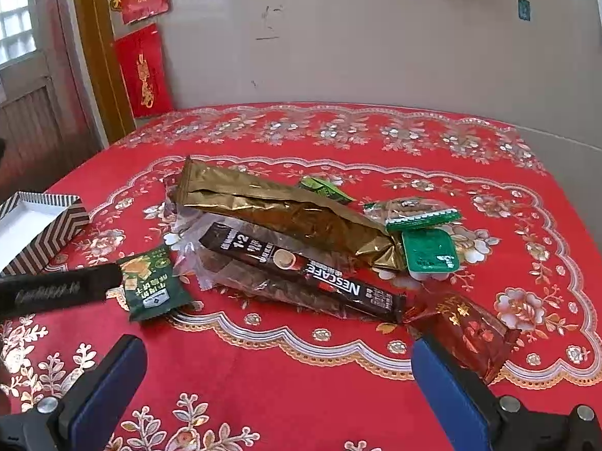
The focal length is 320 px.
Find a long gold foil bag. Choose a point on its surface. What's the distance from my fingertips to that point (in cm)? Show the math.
Where the fingertips would meet: at (281, 331), depth ~ 12.9 cm
Long gold foil bag: at (301, 214), depth ~ 20.5 cm
Forward = object depth - fingertip depth = 20.5 - 12.9 = 7.6 cm
Right of the fingertips ~ 1.3 cm
Down from the fingertips ~ -5.6 cm
Total distance = sqrt(forward**2 + right**2 + down**2) = sqrt(7.6**2 + 1.3**2 + (-5.6)**2) = 9.5 cm
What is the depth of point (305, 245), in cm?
23.0
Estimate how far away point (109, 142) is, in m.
0.791
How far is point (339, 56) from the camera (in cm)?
56.7
